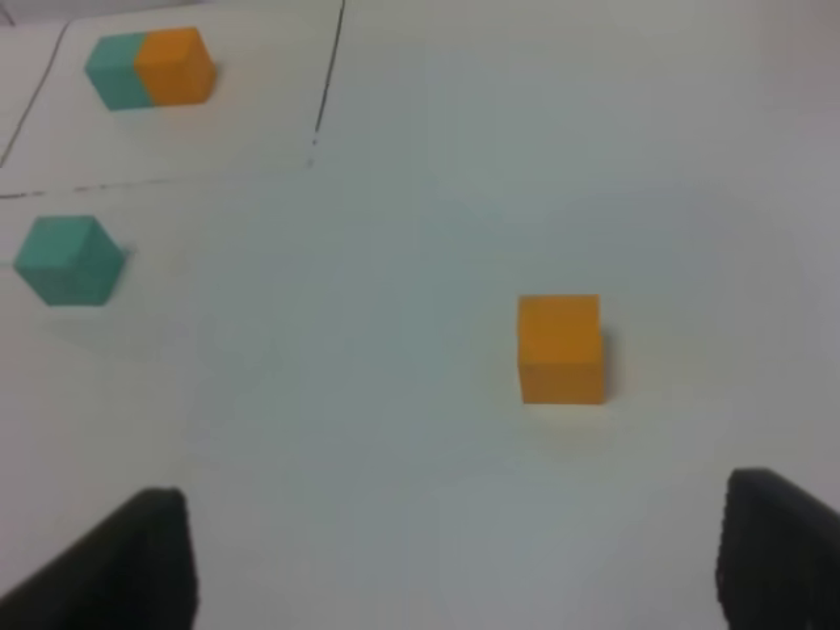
(1) From the camera's view, does putting your hand on the left side of the orange cube at (561,347) and pushing move the orange cube at (561,347) toward the teal cube at (68,260)?
Solution: no
(2) In a left-right mirrored copy of this photo, which side shows the teal cube at (68,260), right or left?
Solution: right
